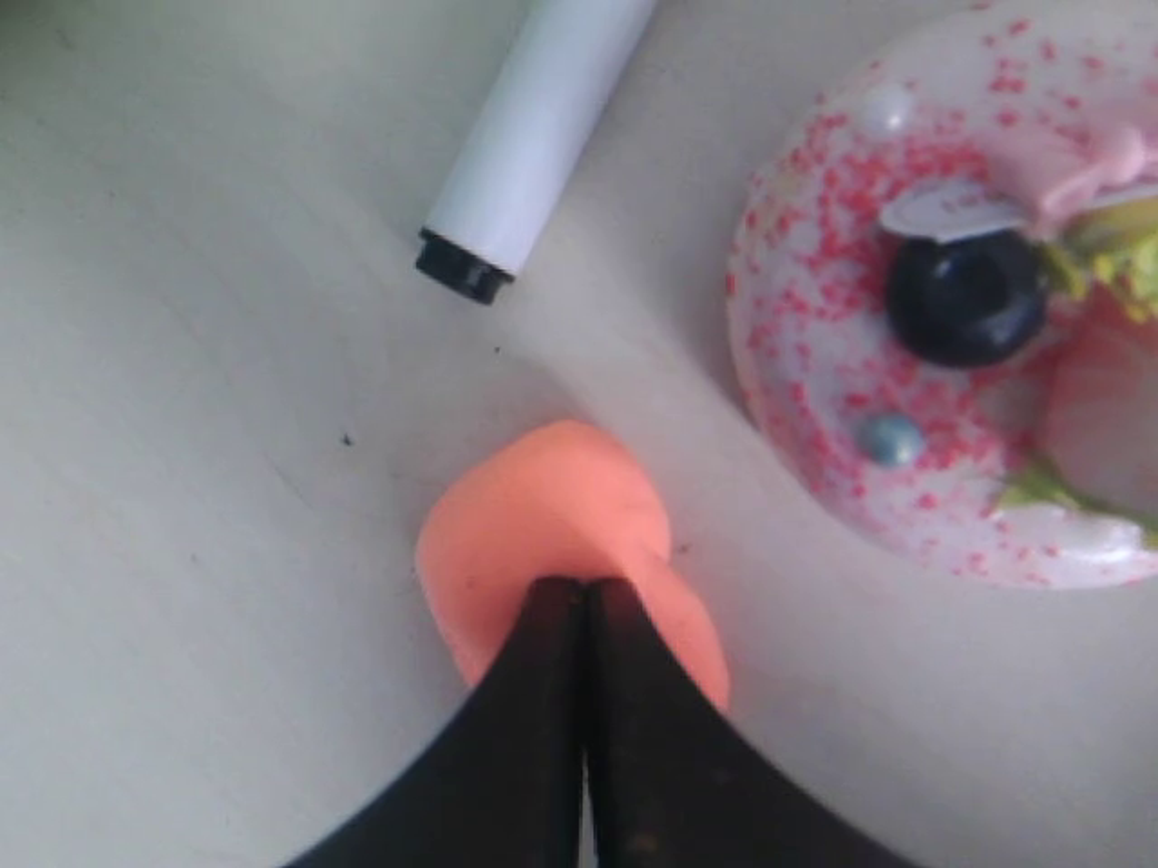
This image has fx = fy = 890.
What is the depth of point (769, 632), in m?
0.135
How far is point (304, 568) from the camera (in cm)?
14.2
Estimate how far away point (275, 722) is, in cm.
14.4
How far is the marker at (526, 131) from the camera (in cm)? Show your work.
Real span ≈ 1.5 cm
Endpoints: (483, 109), (578, 157)
Span in the image = √((578 − 483)² + (157 − 109)²) = 106 px
Depth = focal length × real span ÷ span in the image = 890 × 1.5 ÷ 106 = 12.6 cm
